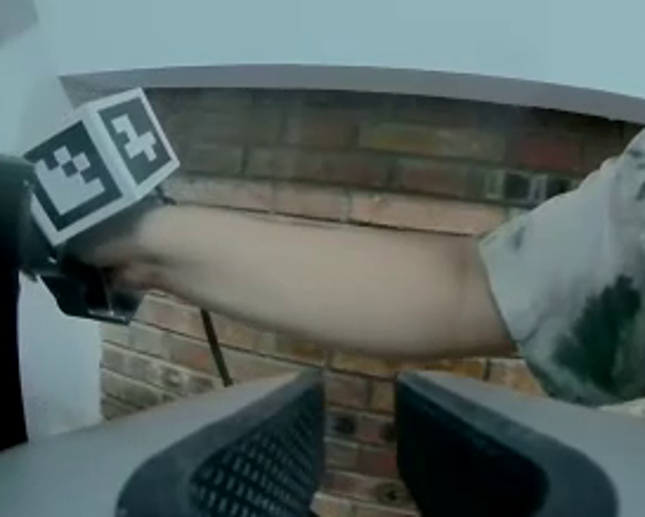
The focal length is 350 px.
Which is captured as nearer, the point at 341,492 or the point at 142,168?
the point at 142,168

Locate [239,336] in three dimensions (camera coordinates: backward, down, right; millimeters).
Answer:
(-612, 134, -140)

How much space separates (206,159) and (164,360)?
0.379m

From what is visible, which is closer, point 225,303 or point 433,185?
point 225,303

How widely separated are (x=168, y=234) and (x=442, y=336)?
0.199m

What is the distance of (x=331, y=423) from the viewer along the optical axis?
1.931 feet

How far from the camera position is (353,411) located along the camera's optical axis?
0.578 m

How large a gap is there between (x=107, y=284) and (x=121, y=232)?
55 millimetres

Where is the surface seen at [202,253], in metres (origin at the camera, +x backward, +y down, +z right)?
(-0.241, -0.002, -0.082)

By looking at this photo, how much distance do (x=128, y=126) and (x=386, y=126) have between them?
40.3 cm

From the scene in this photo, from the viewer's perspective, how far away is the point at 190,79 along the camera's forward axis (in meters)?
0.483

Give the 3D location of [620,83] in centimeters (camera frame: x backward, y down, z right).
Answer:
(-30.2, -19.5, 35.2)

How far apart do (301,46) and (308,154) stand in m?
0.194

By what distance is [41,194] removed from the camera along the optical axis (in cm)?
18.8

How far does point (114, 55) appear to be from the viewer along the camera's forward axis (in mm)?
453

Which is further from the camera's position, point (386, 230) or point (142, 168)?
point (386, 230)

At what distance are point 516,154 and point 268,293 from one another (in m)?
0.439

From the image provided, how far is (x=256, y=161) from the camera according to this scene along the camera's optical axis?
1.893 feet

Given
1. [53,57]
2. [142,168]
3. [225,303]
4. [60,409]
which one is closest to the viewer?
[142,168]

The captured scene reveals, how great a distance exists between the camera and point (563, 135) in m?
0.452

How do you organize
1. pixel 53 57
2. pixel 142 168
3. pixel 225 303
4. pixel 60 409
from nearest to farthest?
pixel 142 168 < pixel 225 303 < pixel 53 57 < pixel 60 409

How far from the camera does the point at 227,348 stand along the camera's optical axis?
619 mm

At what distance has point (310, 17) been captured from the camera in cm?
37.3
